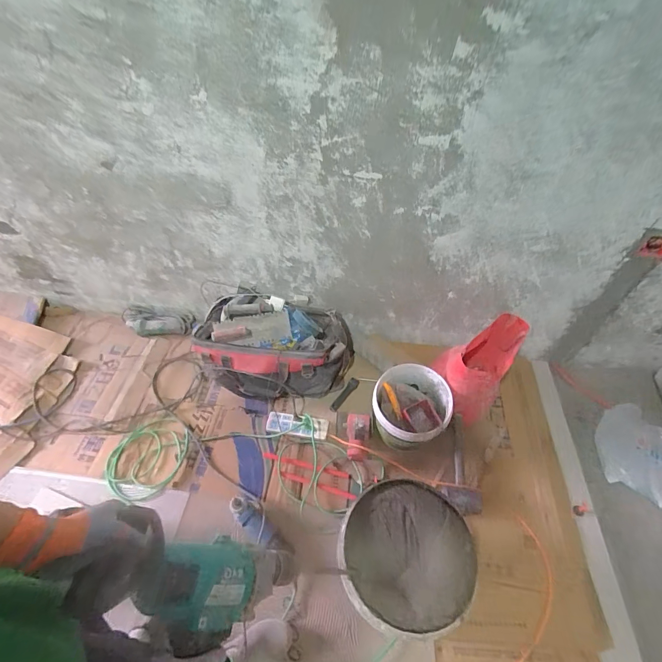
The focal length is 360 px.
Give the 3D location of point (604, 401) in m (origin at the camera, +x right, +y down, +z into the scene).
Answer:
(1.008, 0.258, 1.335)

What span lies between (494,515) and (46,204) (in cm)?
176.5

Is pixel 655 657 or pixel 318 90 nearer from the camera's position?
pixel 318 90

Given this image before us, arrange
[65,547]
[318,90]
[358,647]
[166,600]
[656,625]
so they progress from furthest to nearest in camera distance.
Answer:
[656,625]
[358,647]
[318,90]
[166,600]
[65,547]

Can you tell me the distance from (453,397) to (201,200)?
1.007 metres

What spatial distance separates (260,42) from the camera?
2.597 ft

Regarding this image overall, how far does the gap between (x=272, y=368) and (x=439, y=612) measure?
79.1 centimetres

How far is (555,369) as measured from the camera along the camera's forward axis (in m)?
1.428

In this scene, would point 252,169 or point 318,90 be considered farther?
point 252,169

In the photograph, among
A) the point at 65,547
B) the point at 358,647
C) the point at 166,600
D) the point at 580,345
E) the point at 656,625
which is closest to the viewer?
the point at 65,547

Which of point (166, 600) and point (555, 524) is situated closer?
point (166, 600)

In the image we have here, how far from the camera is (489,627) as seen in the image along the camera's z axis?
0.975m

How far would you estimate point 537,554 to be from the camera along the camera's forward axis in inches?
41.99

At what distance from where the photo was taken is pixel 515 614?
0.984 meters

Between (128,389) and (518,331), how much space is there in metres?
1.431

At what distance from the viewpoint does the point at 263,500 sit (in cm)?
120.0

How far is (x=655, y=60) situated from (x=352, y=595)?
1186 millimetres

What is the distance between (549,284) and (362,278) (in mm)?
612

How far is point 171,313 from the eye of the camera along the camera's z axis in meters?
1.570

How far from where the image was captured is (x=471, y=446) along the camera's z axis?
1.267 meters

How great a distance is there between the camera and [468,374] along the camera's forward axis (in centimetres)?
108.9

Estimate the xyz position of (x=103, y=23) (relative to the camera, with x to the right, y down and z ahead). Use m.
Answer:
(-0.499, -0.673, 0.794)

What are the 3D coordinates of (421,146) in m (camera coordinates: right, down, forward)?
(0.226, -0.463, 0.909)
